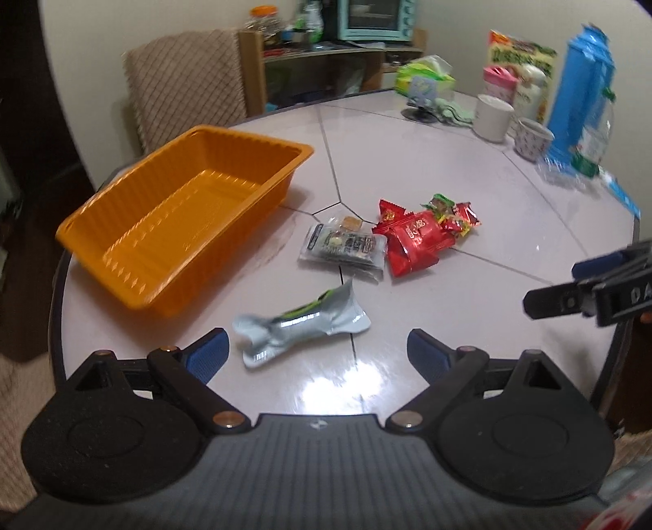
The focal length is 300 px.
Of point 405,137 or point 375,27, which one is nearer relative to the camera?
point 405,137

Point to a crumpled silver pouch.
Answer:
[302, 322]

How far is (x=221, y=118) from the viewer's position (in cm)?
107.4

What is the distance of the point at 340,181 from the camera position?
0.425m

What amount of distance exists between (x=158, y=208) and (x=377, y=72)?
1.233m

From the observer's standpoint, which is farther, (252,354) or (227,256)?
(227,256)

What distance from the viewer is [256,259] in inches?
12.77

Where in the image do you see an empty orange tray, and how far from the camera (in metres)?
(179, 220), 0.367 metres

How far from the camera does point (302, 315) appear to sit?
24.6 centimetres

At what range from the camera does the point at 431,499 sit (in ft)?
0.119

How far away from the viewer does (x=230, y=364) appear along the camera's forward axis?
24.3 centimetres

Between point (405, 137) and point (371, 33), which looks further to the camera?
point (371, 33)

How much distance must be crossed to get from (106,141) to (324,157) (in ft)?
3.841

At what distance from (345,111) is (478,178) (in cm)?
33.6

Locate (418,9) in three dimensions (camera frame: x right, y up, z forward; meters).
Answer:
(0.499, 1.245, 1.077)

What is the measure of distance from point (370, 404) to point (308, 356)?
0.067 m

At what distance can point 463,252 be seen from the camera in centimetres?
33.1

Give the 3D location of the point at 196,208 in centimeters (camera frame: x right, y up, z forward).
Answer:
(-16.5, 6.7, 38.5)

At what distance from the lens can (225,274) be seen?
311 mm
